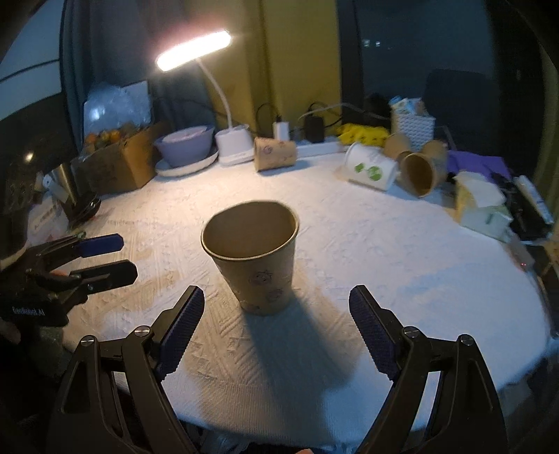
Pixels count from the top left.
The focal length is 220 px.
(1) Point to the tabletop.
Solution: (402, 265)
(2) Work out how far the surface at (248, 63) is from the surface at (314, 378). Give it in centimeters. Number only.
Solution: 58.5
